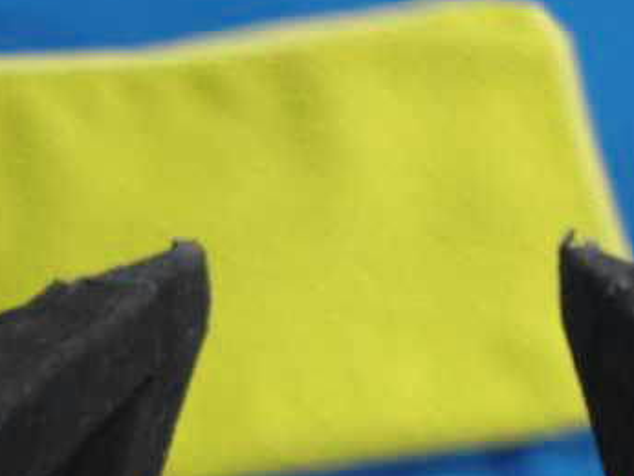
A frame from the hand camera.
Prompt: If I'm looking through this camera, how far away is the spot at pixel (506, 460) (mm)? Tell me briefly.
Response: About 326 mm.

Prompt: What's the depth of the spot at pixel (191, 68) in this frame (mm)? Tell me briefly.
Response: About 375 mm from the camera.

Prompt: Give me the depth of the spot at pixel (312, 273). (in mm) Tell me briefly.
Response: Close to 343 mm.

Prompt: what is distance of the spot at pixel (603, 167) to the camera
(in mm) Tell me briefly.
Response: Depth: 365 mm.

